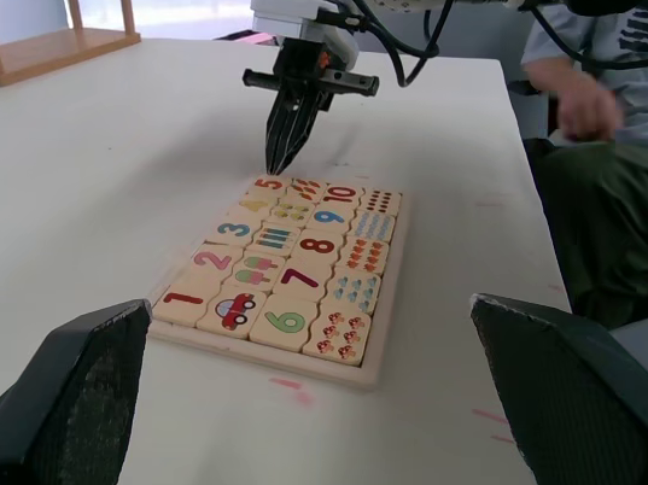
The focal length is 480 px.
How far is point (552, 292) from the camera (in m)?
0.27
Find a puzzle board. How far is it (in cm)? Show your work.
Position in the image: (287, 287)
Endpoints: (196, 248), (395, 293)
Apparent span = √((395 − 196)² + (293 − 248)²) = 204 px
Actual span ≈ 12.2 cm
Depth = focal length × actual span / apparent span = 480 × 12.2 / 204 = 28.7 cm
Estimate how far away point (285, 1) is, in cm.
30.6
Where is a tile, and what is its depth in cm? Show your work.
Position in the image: (282, 325)
Endpoints: (259, 316), (307, 328)
Apparent span = √((307 − 259)² + (328 − 316)²) = 49 px
Actual span ≈ 2.5 cm
Depth = focal length × actual span / apparent span = 480 × 2.5 / 49 = 24.5 cm
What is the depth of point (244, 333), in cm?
23.4
